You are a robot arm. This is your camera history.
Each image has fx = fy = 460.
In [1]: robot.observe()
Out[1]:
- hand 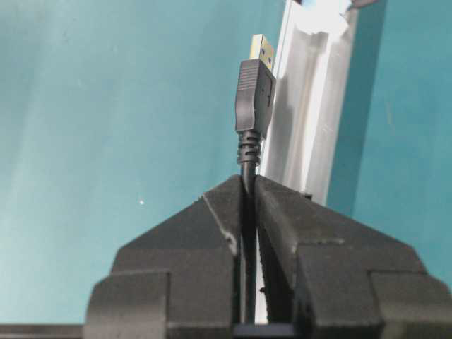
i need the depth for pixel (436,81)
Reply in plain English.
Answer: It's about 225 mm away.
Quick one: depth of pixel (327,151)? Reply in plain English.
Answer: The camera is 187 mm from pixel (327,151).
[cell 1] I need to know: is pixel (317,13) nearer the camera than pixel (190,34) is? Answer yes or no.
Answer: Yes.
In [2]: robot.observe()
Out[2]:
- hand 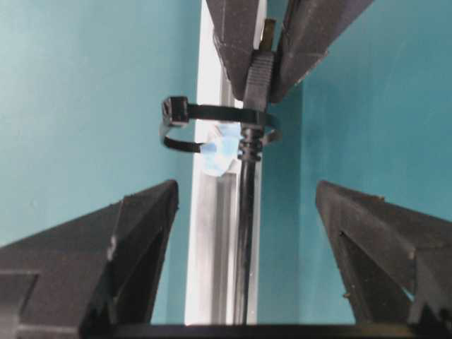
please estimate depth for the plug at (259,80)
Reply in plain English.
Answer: 141 mm, roughly.
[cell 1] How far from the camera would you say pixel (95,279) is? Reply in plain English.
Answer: It's about 204 mm away.
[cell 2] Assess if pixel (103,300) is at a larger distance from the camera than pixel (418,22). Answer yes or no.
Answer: No.
